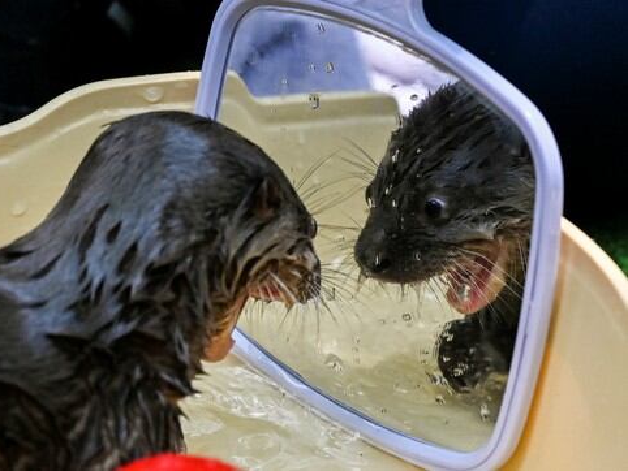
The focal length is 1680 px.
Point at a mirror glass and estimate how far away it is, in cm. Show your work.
Location: (390, 223)
Endpoints: (315, 16), (468, 449)
Apparent span = √((468 − 315)² + (449 − 16)²) = 459 px
True span ≈ 22.0 cm
Distance = focal length × true span ÷ apparent span = 1680 × 22.0 ÷ 459 = 80.5 cm
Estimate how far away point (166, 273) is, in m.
0.633
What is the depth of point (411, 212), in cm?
76.7
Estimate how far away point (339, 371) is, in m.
0.840
